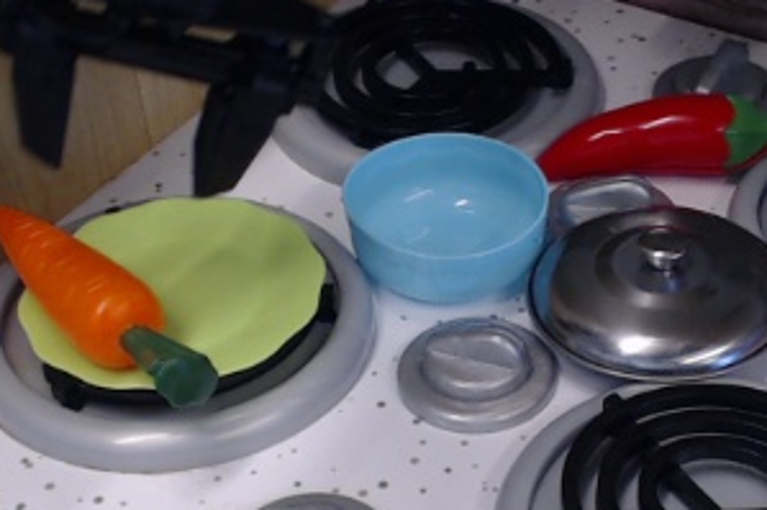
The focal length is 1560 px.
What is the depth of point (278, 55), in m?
0.458
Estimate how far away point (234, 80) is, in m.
0.460
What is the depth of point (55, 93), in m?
0.449
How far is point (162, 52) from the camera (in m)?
0.453
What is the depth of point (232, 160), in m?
0.479
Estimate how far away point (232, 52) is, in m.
0.461
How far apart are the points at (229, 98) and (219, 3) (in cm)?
3.6
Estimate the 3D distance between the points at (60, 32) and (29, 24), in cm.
1.0
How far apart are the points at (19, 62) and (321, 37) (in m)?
0.085
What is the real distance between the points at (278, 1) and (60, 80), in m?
0.066
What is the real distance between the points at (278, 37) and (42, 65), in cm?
6.8
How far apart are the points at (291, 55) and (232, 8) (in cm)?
2.9
